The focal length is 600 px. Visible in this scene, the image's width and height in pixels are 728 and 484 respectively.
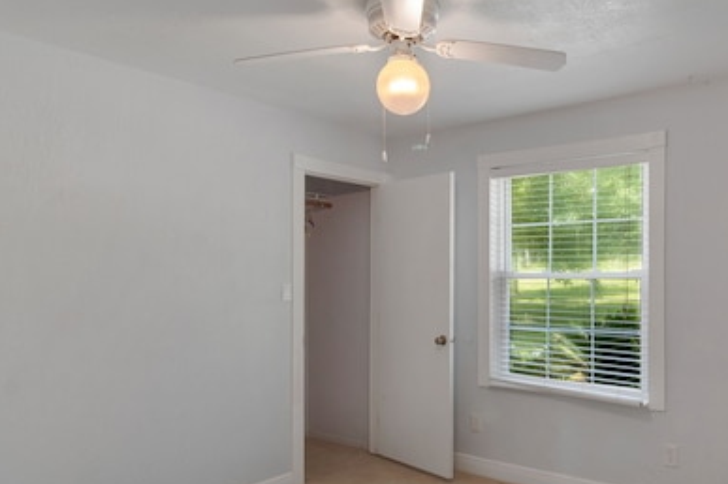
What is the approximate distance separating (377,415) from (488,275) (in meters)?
1.39

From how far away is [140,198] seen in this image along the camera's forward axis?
324 cm

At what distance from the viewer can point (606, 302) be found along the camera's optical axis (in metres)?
3.43

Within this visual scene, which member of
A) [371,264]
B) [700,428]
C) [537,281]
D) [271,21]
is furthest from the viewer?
[371,264]

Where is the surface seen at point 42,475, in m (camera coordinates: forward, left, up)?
(2.84, 1.39, -1.03)

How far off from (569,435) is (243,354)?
79.3 inches

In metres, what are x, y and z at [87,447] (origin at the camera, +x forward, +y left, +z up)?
(2.99, 1.26, -0.96)

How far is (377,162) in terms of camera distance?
4500 mm

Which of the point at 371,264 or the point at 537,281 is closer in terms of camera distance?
the point at 537,281

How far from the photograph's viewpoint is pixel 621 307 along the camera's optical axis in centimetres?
337

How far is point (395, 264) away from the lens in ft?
14.3

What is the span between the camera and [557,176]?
3.68m

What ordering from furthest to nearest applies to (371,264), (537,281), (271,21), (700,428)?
(371,264) → (537,281) → (700,428) → (271,21)

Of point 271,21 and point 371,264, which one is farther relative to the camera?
point 371,264

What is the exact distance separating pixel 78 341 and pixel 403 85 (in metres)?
1.97

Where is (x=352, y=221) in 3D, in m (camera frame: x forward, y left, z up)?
(5.00, 0.07, 0.16)

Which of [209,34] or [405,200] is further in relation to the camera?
[405,200]

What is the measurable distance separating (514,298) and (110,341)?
7.73ft

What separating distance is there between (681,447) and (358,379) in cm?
249

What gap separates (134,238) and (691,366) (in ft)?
9.78

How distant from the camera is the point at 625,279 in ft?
11.0

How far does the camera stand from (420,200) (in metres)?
4.17

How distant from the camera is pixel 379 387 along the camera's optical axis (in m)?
4.48
